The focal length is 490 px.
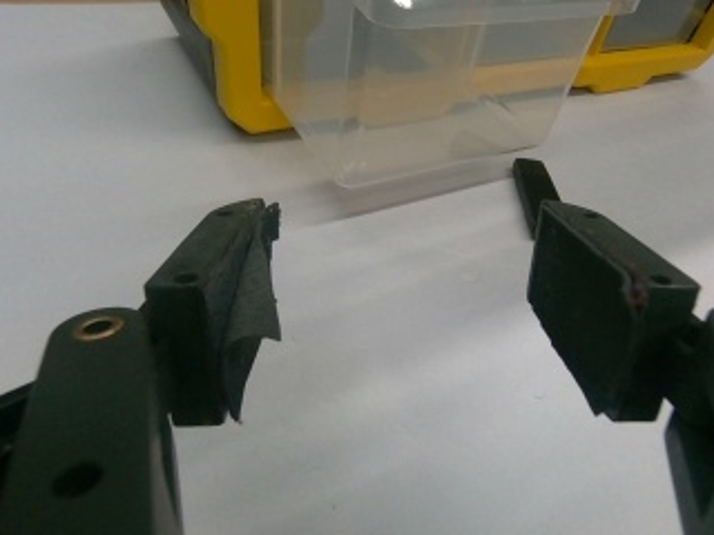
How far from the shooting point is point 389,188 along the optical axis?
0.238 m

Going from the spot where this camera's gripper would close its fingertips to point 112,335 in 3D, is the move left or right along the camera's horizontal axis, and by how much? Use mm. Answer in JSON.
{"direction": "left", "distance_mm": 45}

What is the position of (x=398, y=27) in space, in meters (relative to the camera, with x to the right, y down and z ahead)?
(0.012, -0.068, 0.137)

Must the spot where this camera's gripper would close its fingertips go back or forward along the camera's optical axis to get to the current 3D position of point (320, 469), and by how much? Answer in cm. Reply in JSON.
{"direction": "forward", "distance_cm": 3.0}

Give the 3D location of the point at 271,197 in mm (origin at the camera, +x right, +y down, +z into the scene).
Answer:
(-39, -32, 223)

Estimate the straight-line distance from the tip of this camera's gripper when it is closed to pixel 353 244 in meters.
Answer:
0.100

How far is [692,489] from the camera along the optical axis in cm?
6.5

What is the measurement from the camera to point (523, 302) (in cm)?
19.3

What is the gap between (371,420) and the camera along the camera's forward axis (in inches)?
5.91

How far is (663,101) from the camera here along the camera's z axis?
0.357 meters

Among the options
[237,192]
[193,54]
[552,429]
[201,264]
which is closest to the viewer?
[201,264]

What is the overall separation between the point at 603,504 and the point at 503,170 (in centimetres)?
17.5

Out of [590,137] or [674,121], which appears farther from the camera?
[674,121]

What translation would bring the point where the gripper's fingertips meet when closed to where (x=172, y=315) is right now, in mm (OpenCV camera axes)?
(-38, 12, -30)

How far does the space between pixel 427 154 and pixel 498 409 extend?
10.4 cm

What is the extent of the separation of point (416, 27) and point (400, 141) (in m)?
0.053

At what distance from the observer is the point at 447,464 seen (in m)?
0.143

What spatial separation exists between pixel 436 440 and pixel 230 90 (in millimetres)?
174

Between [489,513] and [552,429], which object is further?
[552,429]

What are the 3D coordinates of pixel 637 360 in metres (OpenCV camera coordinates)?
(0.047, 0.015, 0.078)

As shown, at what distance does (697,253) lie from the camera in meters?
0.229

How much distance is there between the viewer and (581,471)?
0.146 meters

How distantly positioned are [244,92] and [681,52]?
34.6 cm

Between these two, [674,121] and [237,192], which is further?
[674,121]

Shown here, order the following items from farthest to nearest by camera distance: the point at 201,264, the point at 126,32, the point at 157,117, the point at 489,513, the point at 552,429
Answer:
the point at 126,32, the point at 157,117, the point at 552,429, the point at 489,513, the point at 201,264

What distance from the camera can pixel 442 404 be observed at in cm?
15.7

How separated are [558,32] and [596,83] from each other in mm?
186
